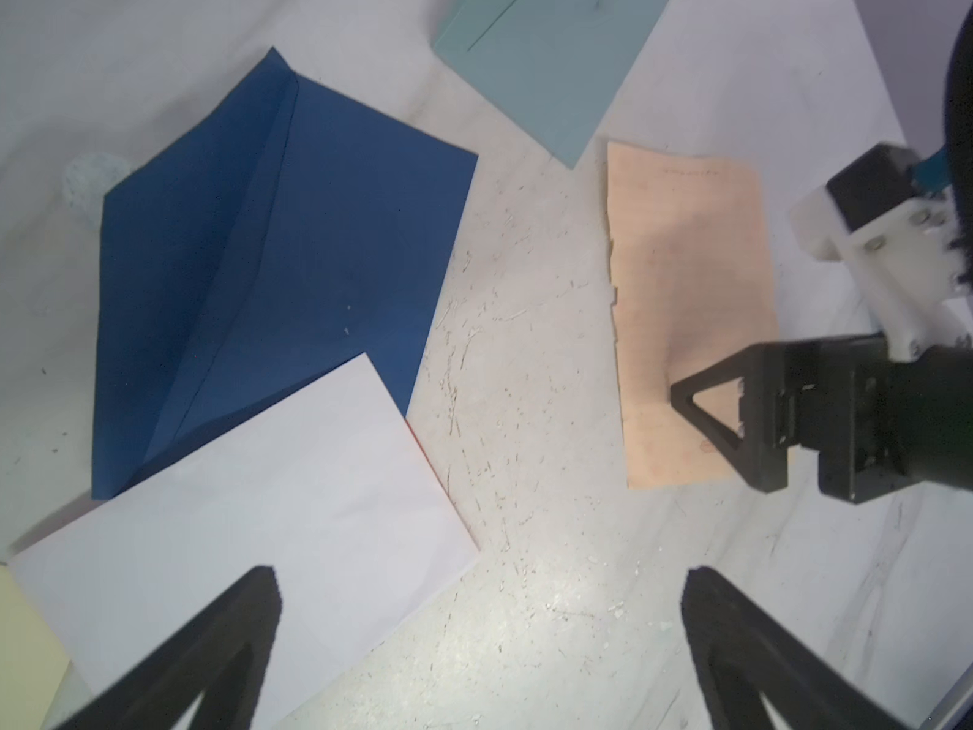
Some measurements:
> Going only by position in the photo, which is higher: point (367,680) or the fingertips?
the fingertips
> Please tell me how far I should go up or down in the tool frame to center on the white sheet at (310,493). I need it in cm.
6.6 centimeters down
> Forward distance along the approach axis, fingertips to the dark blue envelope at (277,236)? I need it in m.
0.159 meters
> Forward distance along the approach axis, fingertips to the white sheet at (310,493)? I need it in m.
0.097 meters
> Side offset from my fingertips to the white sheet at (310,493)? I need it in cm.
9.0 centimeters left
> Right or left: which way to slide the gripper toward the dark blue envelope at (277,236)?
left
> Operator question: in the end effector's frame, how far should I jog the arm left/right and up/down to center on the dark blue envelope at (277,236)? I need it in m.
0.110 meters left, then 0.043 meters up
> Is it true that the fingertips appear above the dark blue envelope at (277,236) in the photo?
no
